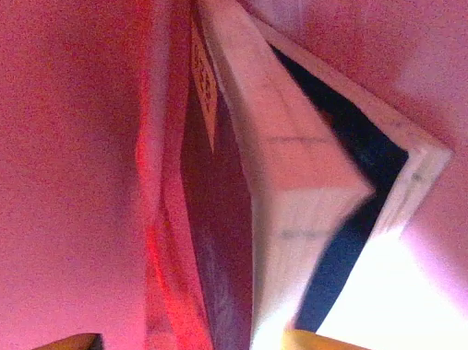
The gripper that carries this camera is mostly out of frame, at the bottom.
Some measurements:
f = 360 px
how much sideways and how much vertical for the gripper to target the dark blue book at [294, 174]
Use inches. Answer in JSON. Count right and up as positive.
Answer: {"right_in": 0.9, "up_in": 1.8}
